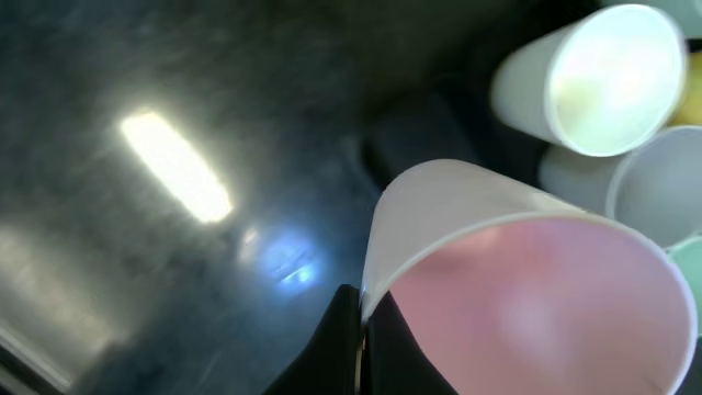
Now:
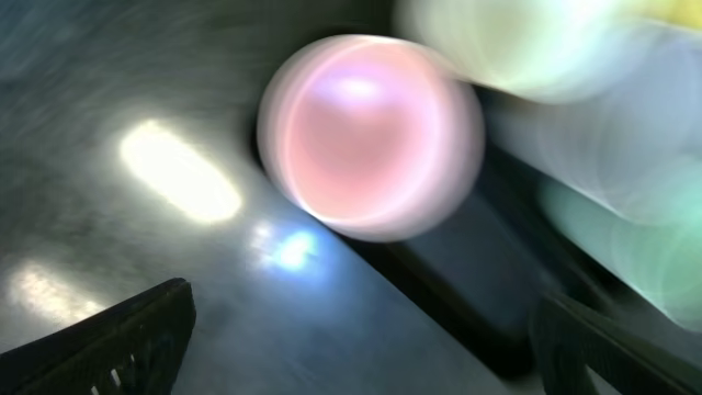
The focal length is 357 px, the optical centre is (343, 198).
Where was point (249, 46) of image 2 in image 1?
[371, 75]
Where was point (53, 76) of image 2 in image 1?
[209, 66]
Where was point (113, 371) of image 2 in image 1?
on the gripper
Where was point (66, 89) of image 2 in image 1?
[216, 79]
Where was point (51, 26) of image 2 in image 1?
[220, 28]
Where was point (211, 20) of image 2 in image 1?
[346, 48]
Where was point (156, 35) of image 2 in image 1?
[300, 51]
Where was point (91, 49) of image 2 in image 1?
[246, 52]
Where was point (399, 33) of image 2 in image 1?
[487, 89]
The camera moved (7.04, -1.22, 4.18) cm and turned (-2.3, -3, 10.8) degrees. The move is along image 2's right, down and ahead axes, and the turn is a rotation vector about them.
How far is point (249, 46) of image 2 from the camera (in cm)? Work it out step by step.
Same point in image 1: (371, 75)
Lens distortion: small
Without the rotation = (371, 75) rotated by (2.3, 3, -10.8) degrees = (365, 53)
Parallax in x = 365 - 249 = 116 px
Pixels from centre = 365 - 343 = 22 px
Depth = (focal length * move right - pixels from centre * move ahead) / parallax = (357 * 7.04 - 22 * 4.18) / 116 = (2513.28 - 91.96) / 116 = 2421.32 / 116 = 20.9 cm
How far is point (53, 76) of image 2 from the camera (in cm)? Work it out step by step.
Same point in image 1: (209, 66)
Lens distortion: small
Without the rotation = (209, 66) rotated by (2.3, 3, -10.8) degrees = (205, 78)
Parallax in x = 205 - 53 = 152 px
Pixels from centre = 205 - 343 = -138 px
Depth = (focal length * move right - pixels from centre * move ahead) / parallax = (357 * 7.04 - (-138) * 4.18) / 152 = (2513.28 - (-576.84)) / 152 = 3090.12 / 152 = 20.3 cm
